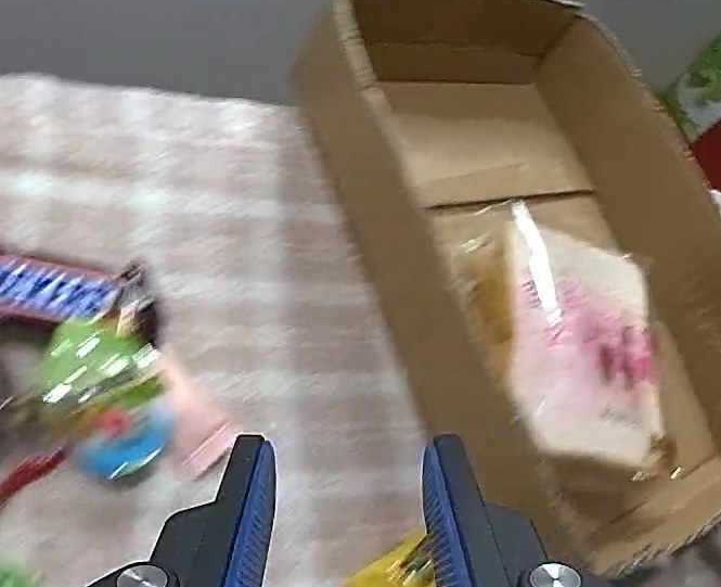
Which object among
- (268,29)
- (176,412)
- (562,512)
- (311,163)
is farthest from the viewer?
(268,29)

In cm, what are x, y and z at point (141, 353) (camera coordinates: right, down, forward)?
(-7.2, 2.0, 21.2)

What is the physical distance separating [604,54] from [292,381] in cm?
24.7

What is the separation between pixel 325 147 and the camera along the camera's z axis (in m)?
0.29

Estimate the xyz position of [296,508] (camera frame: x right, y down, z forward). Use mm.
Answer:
(-22, 75, 225)

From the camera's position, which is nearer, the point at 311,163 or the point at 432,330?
the point at 432,330

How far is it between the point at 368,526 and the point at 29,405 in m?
0.12

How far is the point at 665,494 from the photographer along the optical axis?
0.28 meters

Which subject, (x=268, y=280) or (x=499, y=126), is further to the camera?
(x=499, y=126)

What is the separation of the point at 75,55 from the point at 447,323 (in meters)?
0.68

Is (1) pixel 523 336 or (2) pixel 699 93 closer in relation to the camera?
(1) pixel 523 336

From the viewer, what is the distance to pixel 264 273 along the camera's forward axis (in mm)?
262

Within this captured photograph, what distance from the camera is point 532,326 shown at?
240mm

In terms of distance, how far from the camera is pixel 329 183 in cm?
29.4

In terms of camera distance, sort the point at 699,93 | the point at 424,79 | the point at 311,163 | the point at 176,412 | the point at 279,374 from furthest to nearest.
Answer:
the point at 699,93, the point at 424,79, the point at 311,163, the point at 279,374, the point at 176,412

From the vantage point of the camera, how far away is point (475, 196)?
31.6cm

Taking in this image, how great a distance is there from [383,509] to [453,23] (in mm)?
235

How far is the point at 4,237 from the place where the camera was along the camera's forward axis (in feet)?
0.73

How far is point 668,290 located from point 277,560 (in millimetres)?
239

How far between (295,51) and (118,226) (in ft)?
1.95

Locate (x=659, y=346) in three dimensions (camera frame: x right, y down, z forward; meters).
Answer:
(0.154, 0.028, 0.319)

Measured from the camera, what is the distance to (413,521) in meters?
0.24

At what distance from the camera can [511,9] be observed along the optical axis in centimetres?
32.4
